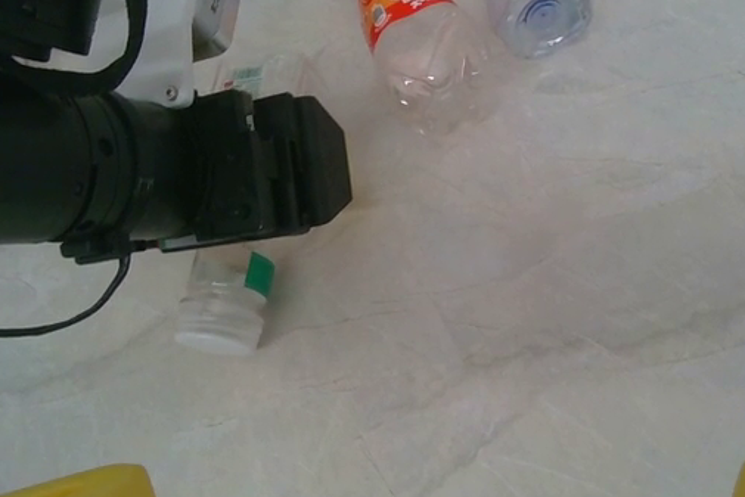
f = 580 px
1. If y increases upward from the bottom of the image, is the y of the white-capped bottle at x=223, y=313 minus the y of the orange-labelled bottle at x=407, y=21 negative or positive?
negative
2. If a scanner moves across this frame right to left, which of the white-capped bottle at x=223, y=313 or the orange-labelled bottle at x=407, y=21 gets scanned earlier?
the orange-labelled bottle
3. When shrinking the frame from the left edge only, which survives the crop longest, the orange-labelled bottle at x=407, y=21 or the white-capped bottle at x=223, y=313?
the orange-labelled bottle
